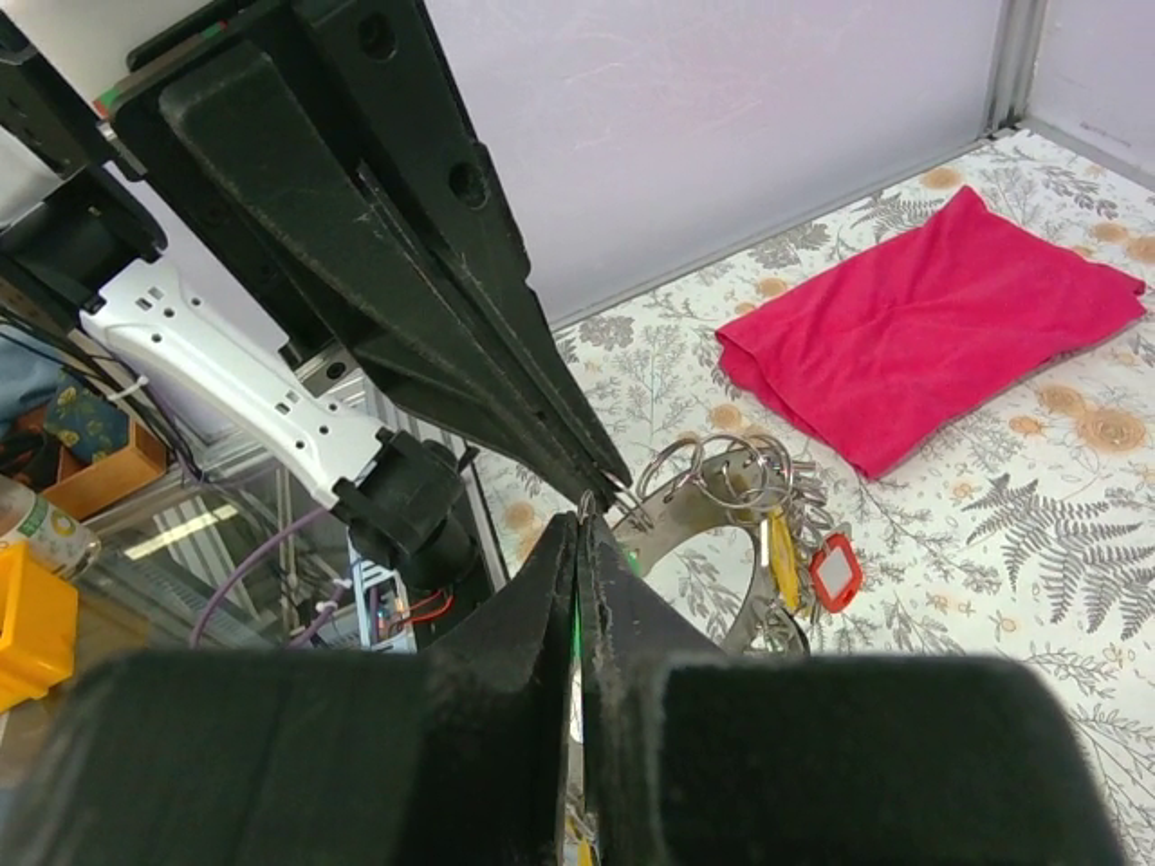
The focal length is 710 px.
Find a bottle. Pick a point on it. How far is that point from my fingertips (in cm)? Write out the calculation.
Where the fingertips would meet: at (580, 529), depth ≈ 14.9 cm
Bottle: at (62, 542), depth ≈ 68.4 cm
Forward = object depth − fingertip depth = 68.4 − 14.9 = 53.5 cm
Right of the fingertips ≈ -51.1 cm
Down from the fingertips ≈ 8.0 cm
Distance = √(forward² + right² + down²) = √(53.5² + (-51.1)² + 8.0²) = 74.4 cm
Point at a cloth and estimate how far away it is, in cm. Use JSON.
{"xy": [912, 332], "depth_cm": 61.2}
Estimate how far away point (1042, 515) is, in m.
0.499
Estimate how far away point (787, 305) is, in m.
0.672
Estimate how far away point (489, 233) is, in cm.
15.8
